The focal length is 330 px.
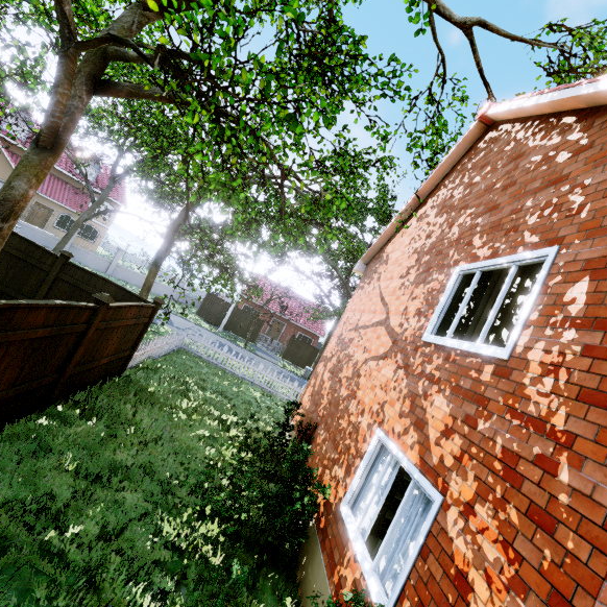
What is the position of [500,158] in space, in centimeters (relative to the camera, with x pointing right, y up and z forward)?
(369, 273, 619)

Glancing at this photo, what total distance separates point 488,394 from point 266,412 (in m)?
10.6

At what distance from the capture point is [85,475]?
530cm

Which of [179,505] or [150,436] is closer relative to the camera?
[179,505]

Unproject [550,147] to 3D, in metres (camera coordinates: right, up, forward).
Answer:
(3.60, 2.27, 4.80)

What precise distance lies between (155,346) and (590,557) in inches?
476

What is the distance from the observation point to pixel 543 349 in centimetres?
324

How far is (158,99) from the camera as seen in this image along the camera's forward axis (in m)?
7.04

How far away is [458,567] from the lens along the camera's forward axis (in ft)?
9.80

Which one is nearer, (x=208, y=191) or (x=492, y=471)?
(x=492, y=471)

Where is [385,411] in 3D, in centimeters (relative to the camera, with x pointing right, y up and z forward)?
(137, -180, 560)

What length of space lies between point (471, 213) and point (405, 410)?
383cm

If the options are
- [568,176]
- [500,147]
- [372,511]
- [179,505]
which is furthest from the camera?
[500,147]

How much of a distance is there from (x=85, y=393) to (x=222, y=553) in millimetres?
5016

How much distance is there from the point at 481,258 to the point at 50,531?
6.98 m

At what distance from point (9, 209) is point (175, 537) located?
619 centimetres

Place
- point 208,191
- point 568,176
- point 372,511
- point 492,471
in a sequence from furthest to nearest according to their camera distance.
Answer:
point 208,191 > point 372,511 > point 568,176 > point 492,471

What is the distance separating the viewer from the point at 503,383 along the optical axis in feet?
11.5

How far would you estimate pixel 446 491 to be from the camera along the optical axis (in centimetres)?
353

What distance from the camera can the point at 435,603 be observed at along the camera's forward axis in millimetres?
3034

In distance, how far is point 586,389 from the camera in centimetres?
268

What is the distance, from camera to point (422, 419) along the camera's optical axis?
4518mm

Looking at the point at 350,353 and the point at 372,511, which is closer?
the point at 372,511
